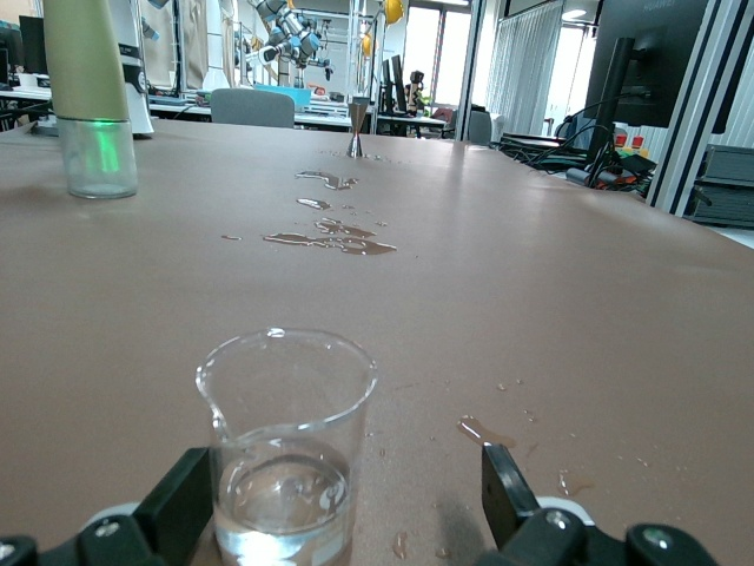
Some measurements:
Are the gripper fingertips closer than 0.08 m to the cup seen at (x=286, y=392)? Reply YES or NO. YES.
